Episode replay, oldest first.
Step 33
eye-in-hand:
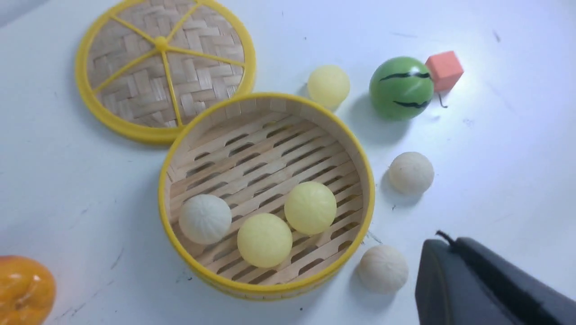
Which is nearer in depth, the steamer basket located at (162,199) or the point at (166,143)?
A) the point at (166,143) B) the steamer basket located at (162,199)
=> B
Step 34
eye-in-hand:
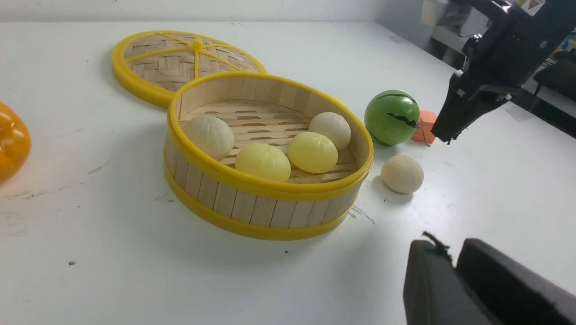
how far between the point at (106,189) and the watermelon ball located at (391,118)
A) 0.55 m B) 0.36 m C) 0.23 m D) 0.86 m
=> B
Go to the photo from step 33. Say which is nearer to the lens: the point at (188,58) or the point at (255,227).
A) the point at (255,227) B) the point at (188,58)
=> A
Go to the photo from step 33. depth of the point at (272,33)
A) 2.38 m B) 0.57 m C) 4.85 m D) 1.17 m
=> B
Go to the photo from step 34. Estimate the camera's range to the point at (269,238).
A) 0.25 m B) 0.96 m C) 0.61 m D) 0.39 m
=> D
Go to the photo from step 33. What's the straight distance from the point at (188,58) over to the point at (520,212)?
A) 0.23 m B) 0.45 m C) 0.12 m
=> B
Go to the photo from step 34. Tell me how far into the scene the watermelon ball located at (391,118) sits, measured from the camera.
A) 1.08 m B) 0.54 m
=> B
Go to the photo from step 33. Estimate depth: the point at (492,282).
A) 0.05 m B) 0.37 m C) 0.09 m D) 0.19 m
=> C
